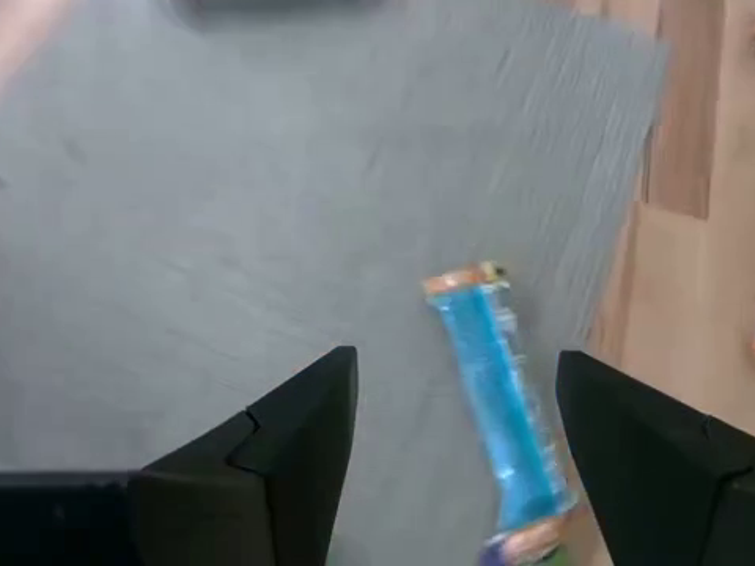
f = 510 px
shift to point the jaws at the blue bar at (x=499, y=392): Right: 2.6 cm; down: 7.0 cm.
depth of the blue bar at (x=499, y=392): 23.6 cm.
